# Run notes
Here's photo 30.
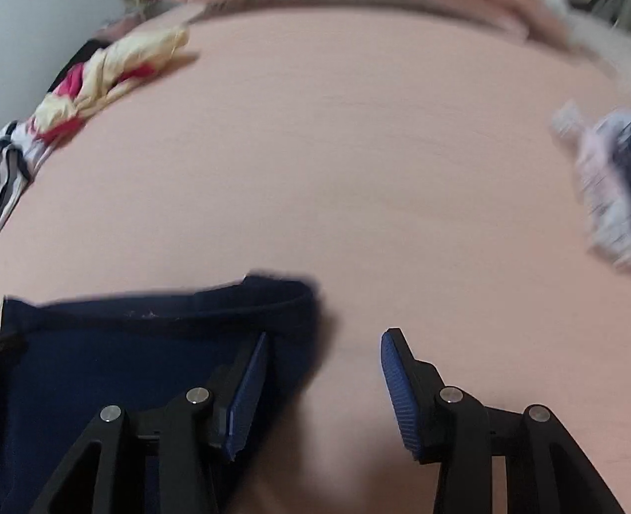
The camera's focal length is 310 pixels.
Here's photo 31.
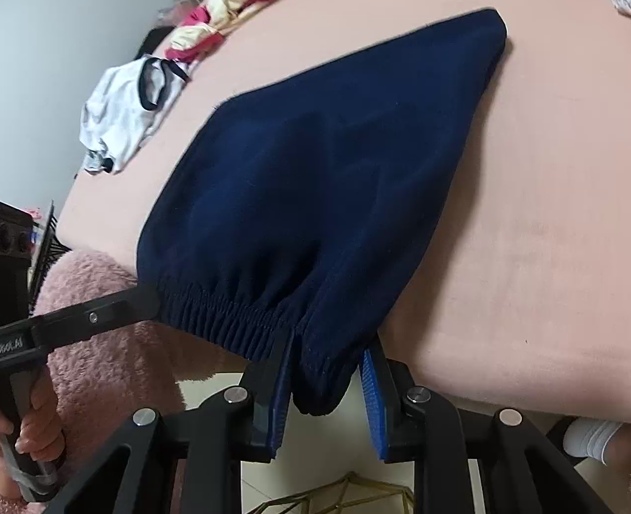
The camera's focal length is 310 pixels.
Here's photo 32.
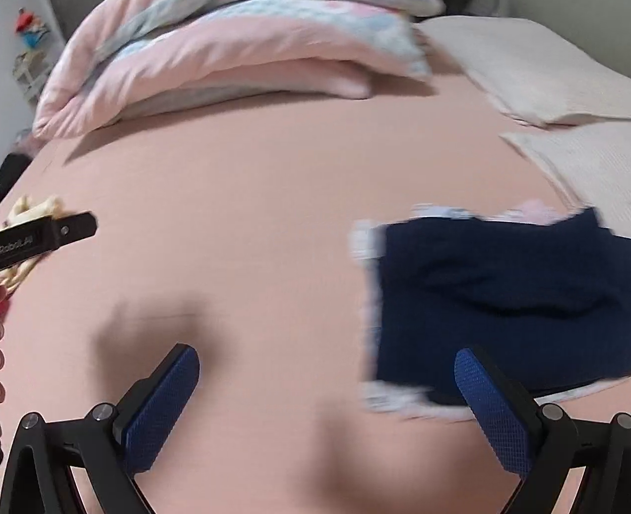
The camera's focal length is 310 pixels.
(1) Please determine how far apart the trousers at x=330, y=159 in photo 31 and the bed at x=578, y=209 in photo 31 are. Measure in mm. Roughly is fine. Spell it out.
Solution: one hundred thirty-six millimetres
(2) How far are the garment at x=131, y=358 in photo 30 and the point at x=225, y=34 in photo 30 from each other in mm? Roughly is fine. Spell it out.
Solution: five hundred seventy-one millimetres
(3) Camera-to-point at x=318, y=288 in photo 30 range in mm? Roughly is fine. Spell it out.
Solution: one hundred fifty-six millimetres
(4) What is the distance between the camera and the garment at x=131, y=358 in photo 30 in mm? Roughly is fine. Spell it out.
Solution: one hundred thirty-nine millimetres
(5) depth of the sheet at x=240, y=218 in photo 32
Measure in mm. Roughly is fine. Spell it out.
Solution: three hundred thirty-six millimetres
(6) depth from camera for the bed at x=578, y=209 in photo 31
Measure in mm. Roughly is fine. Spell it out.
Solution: one hundred seven millimetres
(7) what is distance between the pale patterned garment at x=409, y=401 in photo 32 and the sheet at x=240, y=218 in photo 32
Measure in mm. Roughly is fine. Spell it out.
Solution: two hundred fifty-four millimetres
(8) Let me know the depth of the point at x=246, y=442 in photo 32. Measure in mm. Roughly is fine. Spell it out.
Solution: one hundred ninety-eight millimetres
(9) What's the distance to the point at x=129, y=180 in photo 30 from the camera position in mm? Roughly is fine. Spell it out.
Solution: two hundred thirty-eight millimetres
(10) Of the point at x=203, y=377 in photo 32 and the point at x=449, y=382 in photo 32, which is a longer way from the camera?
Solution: the point at x=203, y=377 in photo 32
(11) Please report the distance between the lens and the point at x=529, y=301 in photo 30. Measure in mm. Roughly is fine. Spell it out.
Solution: one hundred thirty-two millimetres
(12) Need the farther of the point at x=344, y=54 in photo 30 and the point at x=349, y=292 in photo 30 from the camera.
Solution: the point at x=344, y=54 in photo 30
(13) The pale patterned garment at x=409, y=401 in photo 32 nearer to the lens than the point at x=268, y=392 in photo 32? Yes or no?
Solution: yes
